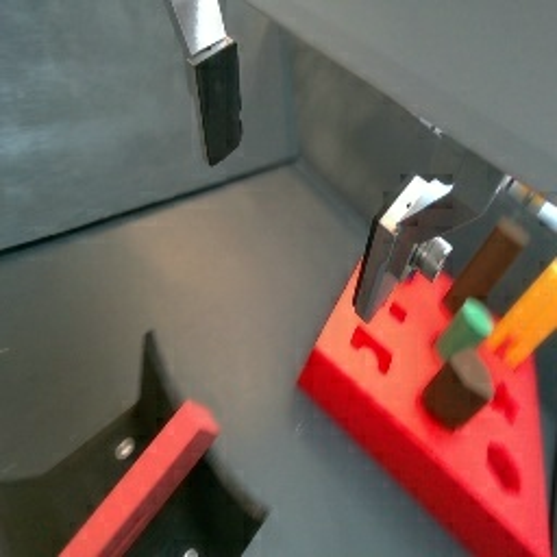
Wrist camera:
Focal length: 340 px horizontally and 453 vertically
Checking the red board at (414, 414) against point (246, 521), the one with less depth is point (246, 521).
The camera is separated from point (486, 503) by two hundred eighty-three millimetres.
Between point (101, 307) and point (155, 471), the nearer to the camera turns out to be point (155, 471).
